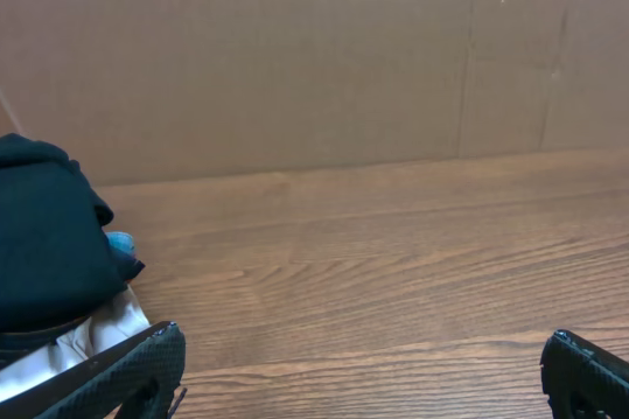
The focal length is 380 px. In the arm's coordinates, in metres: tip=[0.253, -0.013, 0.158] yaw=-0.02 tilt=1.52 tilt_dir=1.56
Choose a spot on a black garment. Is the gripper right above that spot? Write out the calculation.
Black garment: pixel (55, 277)
Spot straight below the gripper: below the picture
Error right in the picture ≈ -0.190 m
Error up in the picture ≈ 0.110 m
Picture right, in the arm's axes = (cos(yaw), sin(yaw)) = (cos(-0.02), sin(-0.02)) = (1.000, -0.020)
Picture up, in the arm's axes = (-sin(yaw), cos(yaw)) = (0.020, 1.000)
Move = error right * picture right + error up * picture up = -0.190 * (1.000, -0.020) + 0.110 * (0.020, 1.000) = (-0.188, 0.114) m
New position = tip + move = (0.253, -0.013) + (-0.188, 0.114) = (0.065, 0.101) m
Distance to move = sqrt((-0.188)^2 + 0.114^2) = 0.220 m
Lined up (within 0.02 m)? 0.220 >= 0.02, so no
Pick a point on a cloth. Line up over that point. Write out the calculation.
Cloth: pixel (117, 321)
Spot straight below the gripper: below the picture
Error right in the picture ≈ -0.196 m
Error up in the picture ≈ 0.142 m
Picture right, in the arm's axes = (cos(yaw), sin(yaw)) = (cos(-0.02), sin(-0.02)) = (1.000, -0.020)
Picture up, in the arm's axes = (-sin(yaw), cos(yaw)) = (0.020, 1.000)
Move = error right * picture right + error up * picture up = -0.196 * (1.000, -0.020) + 0.142 * (0.020, 1.000) = (-0.193, 0.146) m
New position = tip + move = (0.253, -0.013) + (-0.193, 0.146) = (0.060, 0.133) m
Distance to move = sqrt((-0.193)^2 + 0.146^2) = 0.242 m
Lined up before the move (within 0.02 m)? 0.242 >= 0.02, so no
